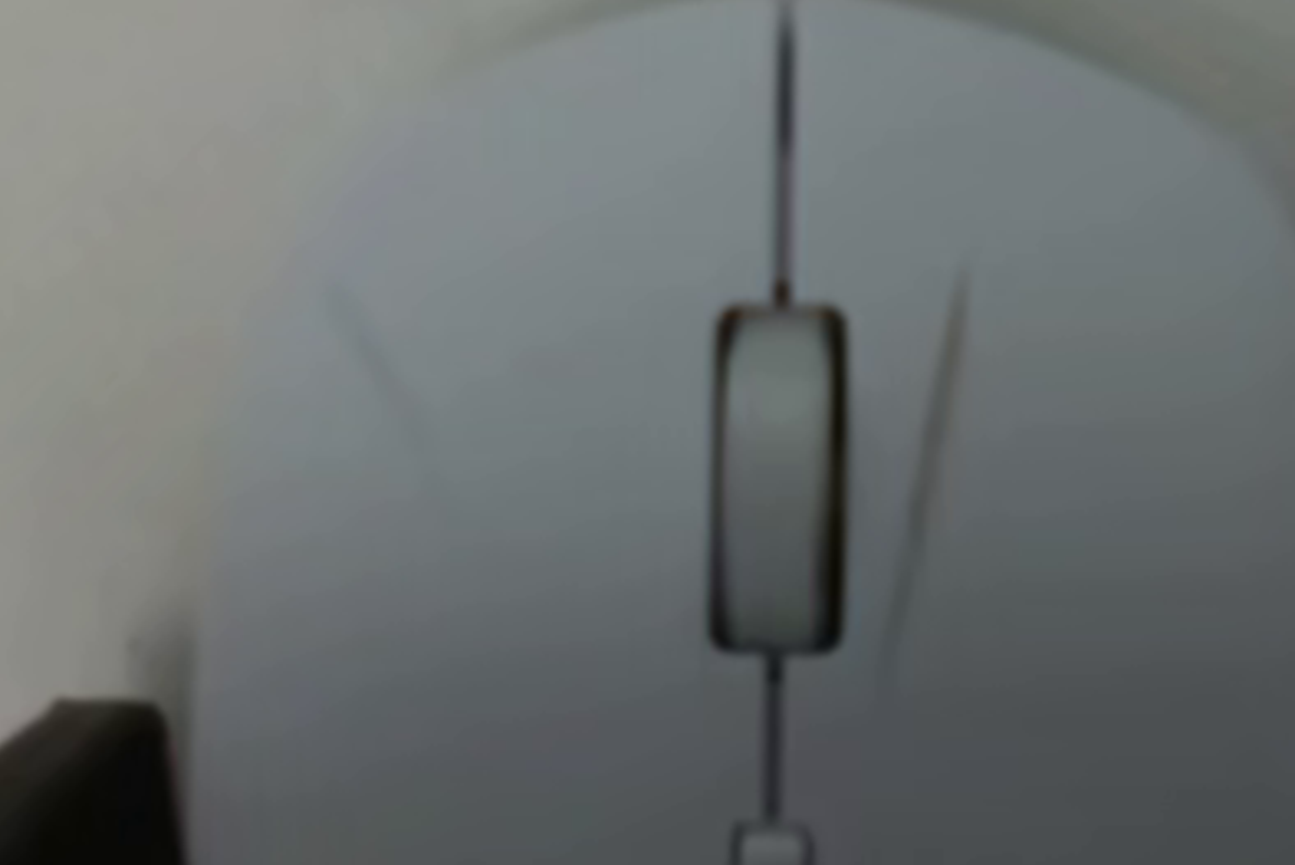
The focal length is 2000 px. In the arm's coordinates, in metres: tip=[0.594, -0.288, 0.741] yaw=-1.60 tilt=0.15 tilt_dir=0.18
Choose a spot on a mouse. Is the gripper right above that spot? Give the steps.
Mouse: pixel (783, 567)
Going straight down, the gripper lands at: (857, 768)
Error right in the image: about -0.005 m
Error up in the image: about 0.020 m
Image right, in the arm's axes = (cos(yaw), sin(yaw)) = (cos(-1.60), sin(-1.60)) = (-0.029, -1.000)
Image up, in the arm's axes = (-sin(yaw), cos(yaw)) = (1.000, -0.029)
Move = error right * image right + error up * image up = -0.005 * (-0.029, -1.000) + 0.020 * (1.000, -0.029) = (0.020, 0.004) m
New position = tip + move = (0.594, -0.288) + (0.020, 0.004) = (0.614, -0.284) m
Length of the move = sqrt(0.020^2 + 0.004^2) = 0.02040 m
Lined up (within 0.02 m)? 0.02040 >= 0.02, so no
